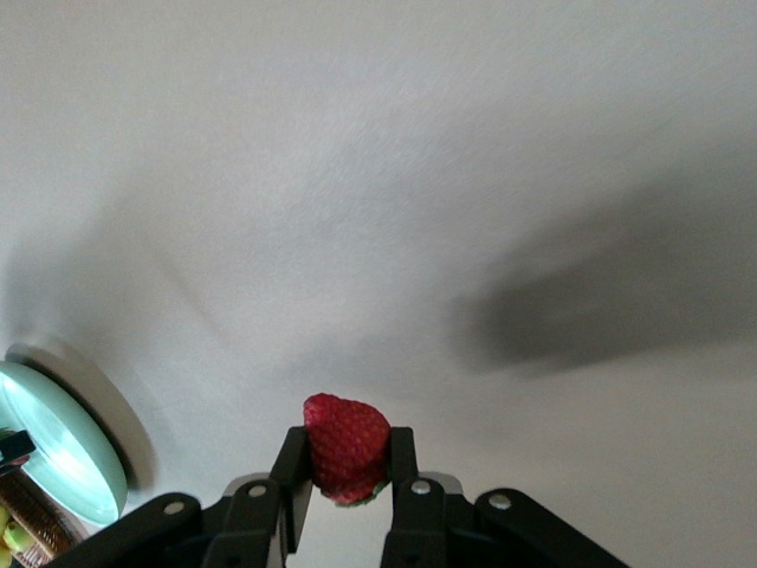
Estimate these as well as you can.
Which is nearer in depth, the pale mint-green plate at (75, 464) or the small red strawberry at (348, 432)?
Closer: the small red strawberry
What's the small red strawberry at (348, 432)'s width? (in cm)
Best guess: 2.4 centimeters.
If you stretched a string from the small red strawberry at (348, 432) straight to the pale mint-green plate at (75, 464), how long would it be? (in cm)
Around 44.4 centimeters, point to point.
